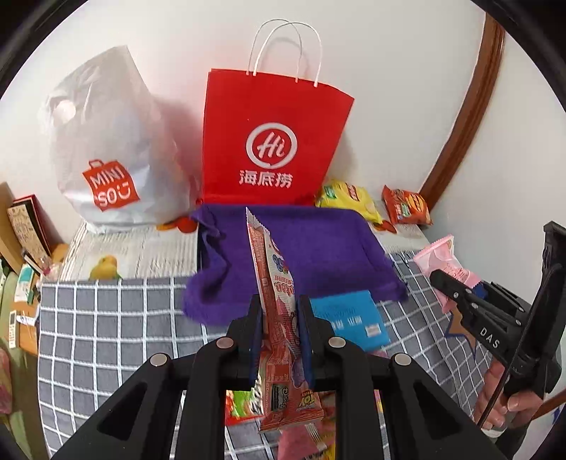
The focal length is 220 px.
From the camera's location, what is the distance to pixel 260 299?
10.7 centimetres

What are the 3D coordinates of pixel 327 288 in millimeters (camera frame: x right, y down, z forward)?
(80, 72, 346)

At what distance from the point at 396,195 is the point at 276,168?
15.58 inches

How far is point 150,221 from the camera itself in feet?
1.14

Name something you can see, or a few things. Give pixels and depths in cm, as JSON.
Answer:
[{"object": "grid-checked bed cover", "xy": [105, 329], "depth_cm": 21.4}]

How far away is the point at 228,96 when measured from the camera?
252 millimetres

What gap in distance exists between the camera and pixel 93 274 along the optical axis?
26.2cm

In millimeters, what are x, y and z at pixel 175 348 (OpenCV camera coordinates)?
(-133, 132, 234)

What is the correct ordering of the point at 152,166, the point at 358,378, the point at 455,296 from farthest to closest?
the point at 152,166
the point at 455,296
the point at 358,378

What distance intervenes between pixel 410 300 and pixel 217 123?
1.532 ft

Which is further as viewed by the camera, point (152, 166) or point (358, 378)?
point (152, 166)

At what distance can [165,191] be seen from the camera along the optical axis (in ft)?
1.05

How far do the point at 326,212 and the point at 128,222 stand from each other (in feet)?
1.31

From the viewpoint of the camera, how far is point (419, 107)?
1.297 feet

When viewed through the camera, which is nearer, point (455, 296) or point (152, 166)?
point (455, 296)

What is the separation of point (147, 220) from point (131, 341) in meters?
0.22

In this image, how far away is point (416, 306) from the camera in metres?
0.35

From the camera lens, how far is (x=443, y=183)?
0.56 metres
